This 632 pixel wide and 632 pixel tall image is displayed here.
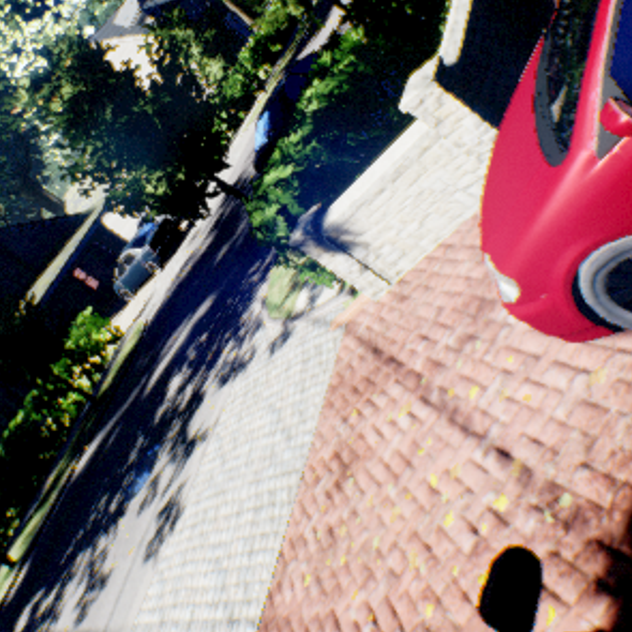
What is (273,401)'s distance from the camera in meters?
10.0

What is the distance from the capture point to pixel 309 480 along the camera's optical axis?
8.05 meters

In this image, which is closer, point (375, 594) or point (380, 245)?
point (375, 594)

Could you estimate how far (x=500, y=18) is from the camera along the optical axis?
7.56 meters

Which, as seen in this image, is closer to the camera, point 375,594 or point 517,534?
point 517,534

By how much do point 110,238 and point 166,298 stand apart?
667 inches

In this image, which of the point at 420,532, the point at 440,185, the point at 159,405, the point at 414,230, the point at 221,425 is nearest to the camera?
the point at 420,532

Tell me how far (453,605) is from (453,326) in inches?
97.3

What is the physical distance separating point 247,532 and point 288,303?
163 inches

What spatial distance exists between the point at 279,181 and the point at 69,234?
27.3 m

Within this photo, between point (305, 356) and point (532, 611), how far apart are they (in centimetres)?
764

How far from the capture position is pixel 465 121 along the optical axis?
6.42m

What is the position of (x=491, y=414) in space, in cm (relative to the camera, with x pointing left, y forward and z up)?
(-120, 534, -63)

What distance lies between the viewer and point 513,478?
478cm

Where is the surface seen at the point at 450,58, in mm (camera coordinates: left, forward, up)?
(-1315, 6654, 2551)

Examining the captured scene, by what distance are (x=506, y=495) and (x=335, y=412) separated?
3687 mm

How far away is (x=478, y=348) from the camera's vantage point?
19.5 feet

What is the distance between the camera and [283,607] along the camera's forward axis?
7.09 metres

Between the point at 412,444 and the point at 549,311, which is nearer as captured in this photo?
the point at 549,311

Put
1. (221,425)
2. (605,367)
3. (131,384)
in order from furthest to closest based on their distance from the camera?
(131,384) > (221,425) > (605,367)

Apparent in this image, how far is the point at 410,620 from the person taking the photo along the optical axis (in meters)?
5.12

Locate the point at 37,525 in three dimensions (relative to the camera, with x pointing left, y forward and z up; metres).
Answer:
(7.34, 18.35, -5.33)

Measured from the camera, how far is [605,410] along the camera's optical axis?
426 centimetres
